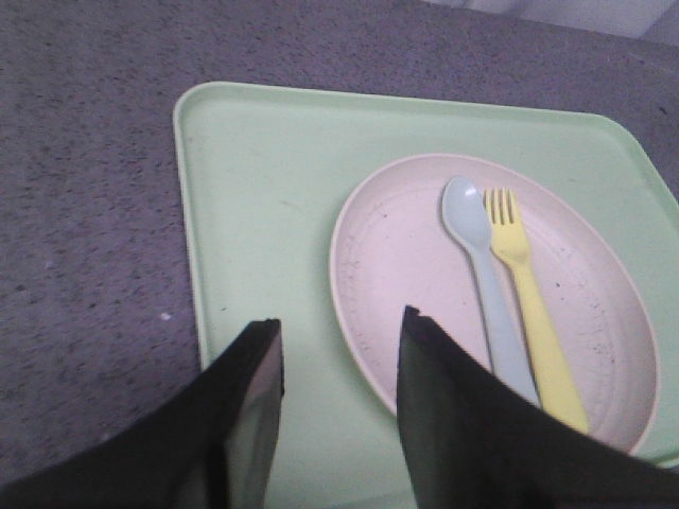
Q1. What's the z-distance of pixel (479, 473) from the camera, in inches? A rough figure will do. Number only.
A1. 3

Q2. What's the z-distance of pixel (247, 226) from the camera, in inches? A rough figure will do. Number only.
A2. 11

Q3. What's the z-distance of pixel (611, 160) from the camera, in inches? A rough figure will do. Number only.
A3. 17

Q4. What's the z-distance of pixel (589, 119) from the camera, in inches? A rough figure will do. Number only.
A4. 18

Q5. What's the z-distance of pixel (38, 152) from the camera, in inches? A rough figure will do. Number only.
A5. 11

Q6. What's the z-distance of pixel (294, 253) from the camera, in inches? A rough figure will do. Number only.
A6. 11

